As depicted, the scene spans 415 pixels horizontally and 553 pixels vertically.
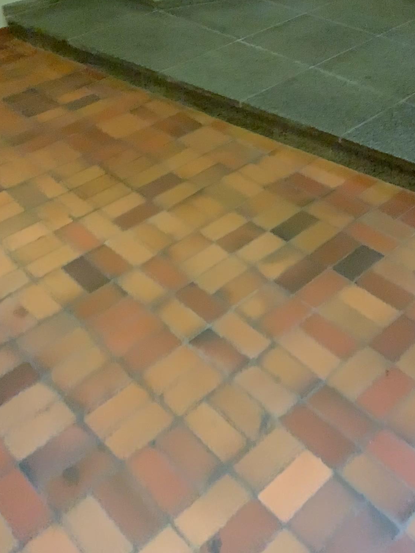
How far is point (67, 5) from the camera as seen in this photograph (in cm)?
391

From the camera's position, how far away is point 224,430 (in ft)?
5.63

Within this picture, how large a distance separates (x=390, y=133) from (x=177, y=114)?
43.2 inches

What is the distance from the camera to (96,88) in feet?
10.9

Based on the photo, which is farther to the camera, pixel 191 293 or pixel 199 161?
pixel 199 161

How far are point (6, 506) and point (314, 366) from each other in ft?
3.13

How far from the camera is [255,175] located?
2.64 metres

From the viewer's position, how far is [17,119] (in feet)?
10.2

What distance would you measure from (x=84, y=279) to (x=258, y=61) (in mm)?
1701

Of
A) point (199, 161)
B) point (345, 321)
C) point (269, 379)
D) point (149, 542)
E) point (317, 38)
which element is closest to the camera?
point (149, 542)

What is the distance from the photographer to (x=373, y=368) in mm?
1853

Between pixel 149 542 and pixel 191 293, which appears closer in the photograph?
pixel 149 542

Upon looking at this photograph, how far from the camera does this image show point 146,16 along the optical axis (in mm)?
3738

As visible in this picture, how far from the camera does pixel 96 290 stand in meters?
2.15

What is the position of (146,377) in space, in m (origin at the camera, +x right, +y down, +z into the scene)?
(-0.19, 0.31, 1.86)

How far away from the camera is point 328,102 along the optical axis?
2797mm

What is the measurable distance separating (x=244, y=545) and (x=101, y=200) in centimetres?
154

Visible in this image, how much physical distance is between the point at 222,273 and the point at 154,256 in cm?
27

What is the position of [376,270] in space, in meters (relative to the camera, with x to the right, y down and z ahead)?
(0.61, -0.02, 2.17)

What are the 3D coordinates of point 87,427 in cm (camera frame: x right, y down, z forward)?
(-34, 43, 174)

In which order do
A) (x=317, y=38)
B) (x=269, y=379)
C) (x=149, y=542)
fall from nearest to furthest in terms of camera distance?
(x=149, y=542) < (x=269, y=379) < (x=317, y=38)

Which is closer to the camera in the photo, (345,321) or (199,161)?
(345,321)

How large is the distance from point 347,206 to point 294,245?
35 cm
